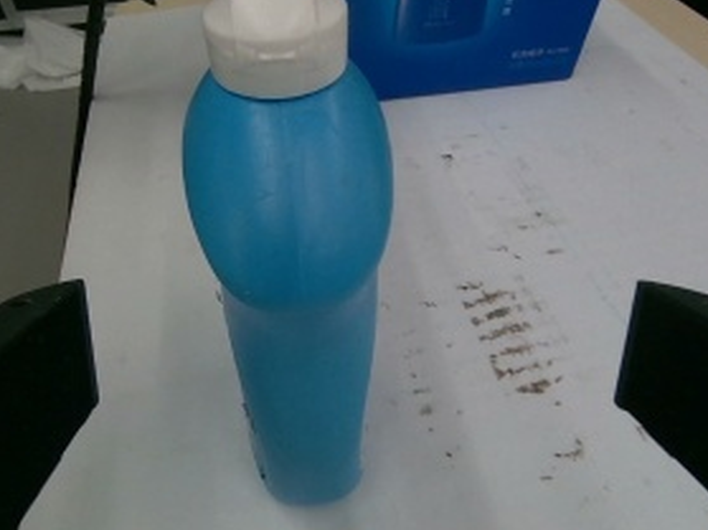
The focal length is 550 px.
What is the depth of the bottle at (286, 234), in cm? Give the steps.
Real size: about 4.4 cm
Opposite edges: (196, 234), (386, 234)
Size in the image = 386 - 196 = 190 px
Distance = focal length * real size / size in the image = 550 * 4.4 / 190 = 12.7 cm
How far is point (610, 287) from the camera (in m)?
0.302
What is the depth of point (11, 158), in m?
1.505
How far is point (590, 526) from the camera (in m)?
0.222
